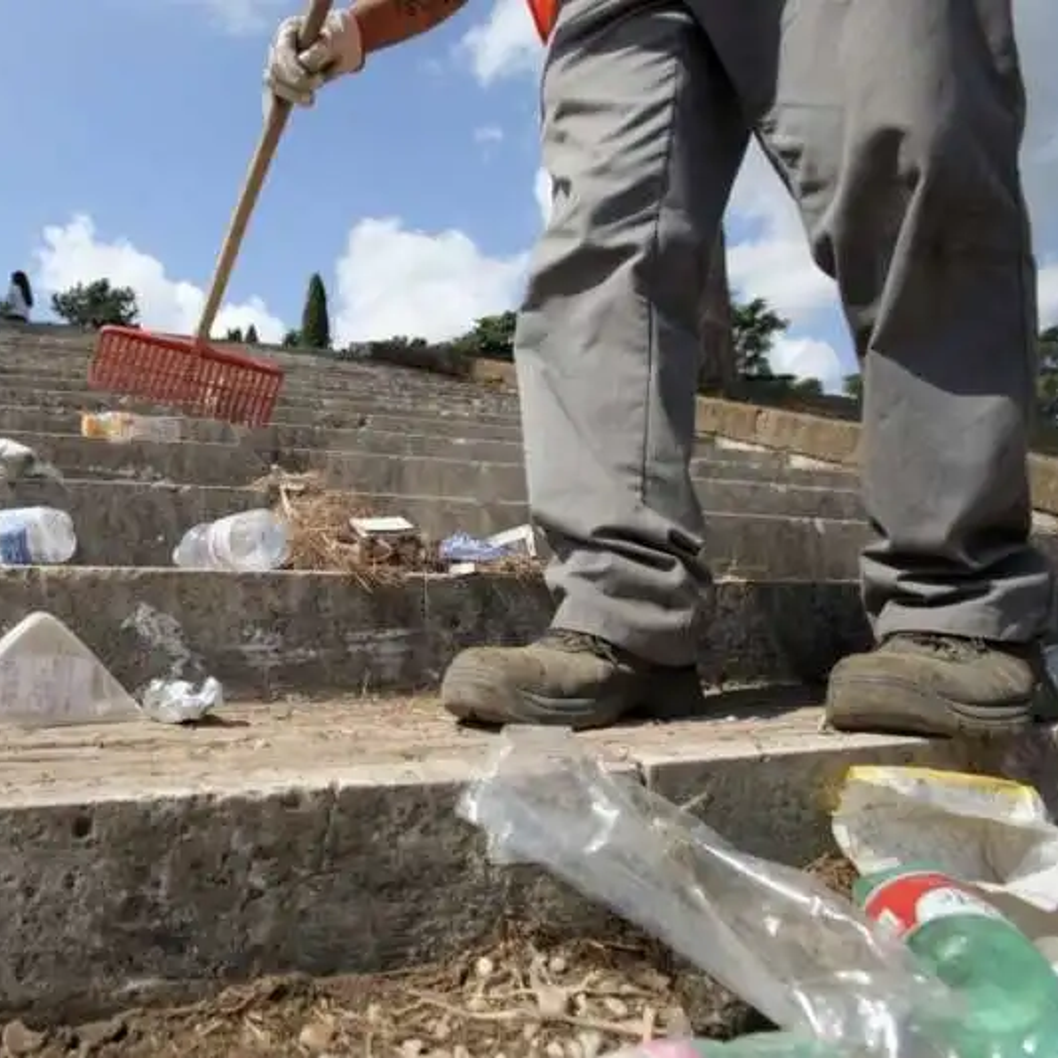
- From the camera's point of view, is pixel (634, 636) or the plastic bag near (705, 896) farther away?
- pixel (634, 636)
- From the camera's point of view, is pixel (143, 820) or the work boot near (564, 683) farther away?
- the work boot near (564, 683)
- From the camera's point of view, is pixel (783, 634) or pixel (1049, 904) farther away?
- pixel (783, 634)
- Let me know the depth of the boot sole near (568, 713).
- about 1.54m
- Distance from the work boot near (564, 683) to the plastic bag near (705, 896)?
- about 0.32m
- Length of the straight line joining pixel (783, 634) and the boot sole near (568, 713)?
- about 0.57m
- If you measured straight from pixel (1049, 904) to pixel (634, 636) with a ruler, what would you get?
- about 0.45m
